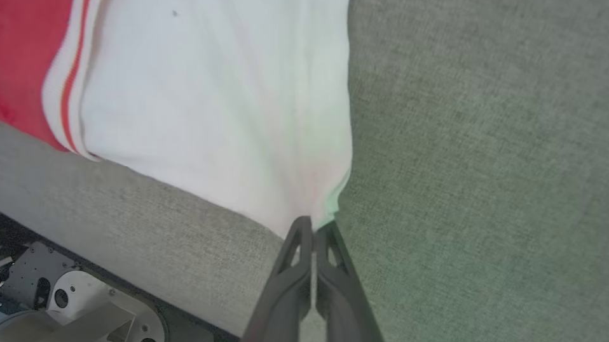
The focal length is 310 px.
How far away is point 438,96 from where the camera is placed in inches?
4.45

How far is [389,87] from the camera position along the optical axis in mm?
115

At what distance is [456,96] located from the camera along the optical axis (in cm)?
11.2

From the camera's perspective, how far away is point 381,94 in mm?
116

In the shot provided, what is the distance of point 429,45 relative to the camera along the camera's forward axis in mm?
110

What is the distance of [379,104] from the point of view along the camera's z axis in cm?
11.7

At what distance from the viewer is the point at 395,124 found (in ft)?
0.386
